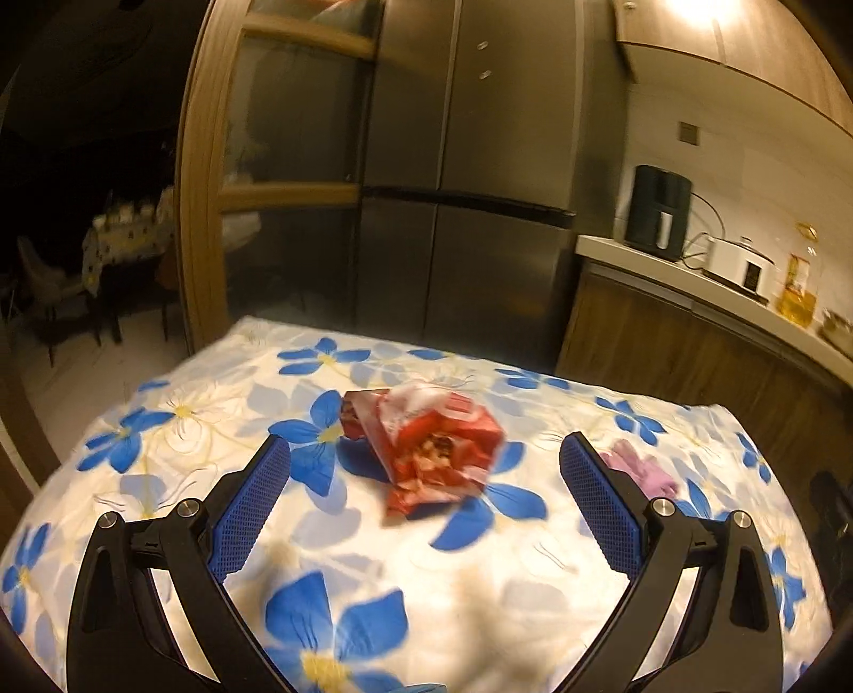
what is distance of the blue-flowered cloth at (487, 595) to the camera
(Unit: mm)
139 mm
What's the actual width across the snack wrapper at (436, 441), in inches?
2.9 in
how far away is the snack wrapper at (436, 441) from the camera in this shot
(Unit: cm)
19.2 cm
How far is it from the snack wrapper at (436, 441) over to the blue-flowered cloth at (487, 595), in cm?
9.8 cm
